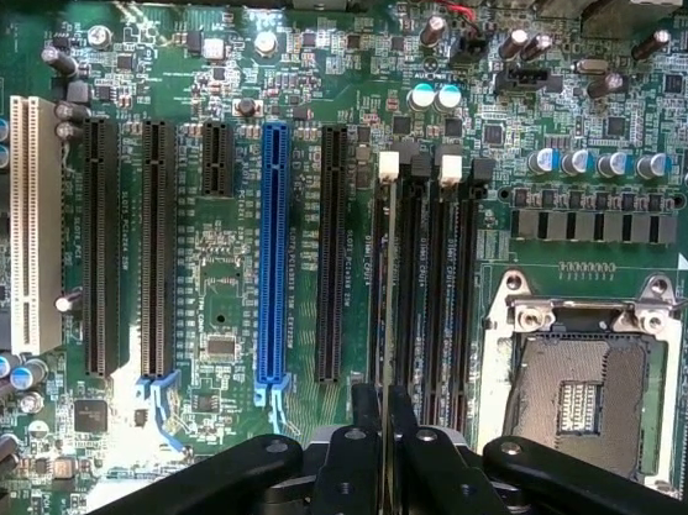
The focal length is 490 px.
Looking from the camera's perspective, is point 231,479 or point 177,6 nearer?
point 231,479

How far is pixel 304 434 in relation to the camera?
0.597ft

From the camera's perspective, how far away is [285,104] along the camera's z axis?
0.17 m

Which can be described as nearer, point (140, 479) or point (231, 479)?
point (231, 479)

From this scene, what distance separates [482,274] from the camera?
0.18 m

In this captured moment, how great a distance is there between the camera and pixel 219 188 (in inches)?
6.51

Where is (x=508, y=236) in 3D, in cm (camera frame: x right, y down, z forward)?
(6.1, -0.8, 17.9)

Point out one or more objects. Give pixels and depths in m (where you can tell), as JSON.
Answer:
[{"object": "ram", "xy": [389, 298]}, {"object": "white latch", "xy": [389, 169], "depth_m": 0.158}, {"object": "green motherboard", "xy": [234, 113], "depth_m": 0.173}, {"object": "empty processor socket", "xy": [578, 383], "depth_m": 0.183}]

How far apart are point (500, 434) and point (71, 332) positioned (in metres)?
0.16

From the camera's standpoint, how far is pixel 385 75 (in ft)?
0.57

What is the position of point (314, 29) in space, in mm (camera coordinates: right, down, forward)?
(-11, -82, 172)

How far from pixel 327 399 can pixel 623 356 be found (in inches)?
4.41

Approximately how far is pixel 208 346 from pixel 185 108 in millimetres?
87

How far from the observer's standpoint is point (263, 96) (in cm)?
17.3

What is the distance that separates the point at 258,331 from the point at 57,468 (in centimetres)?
9.3

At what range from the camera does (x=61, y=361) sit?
0.582ft

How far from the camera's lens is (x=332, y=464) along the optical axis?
0.10 m

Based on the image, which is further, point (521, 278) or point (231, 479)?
point (521, 278)
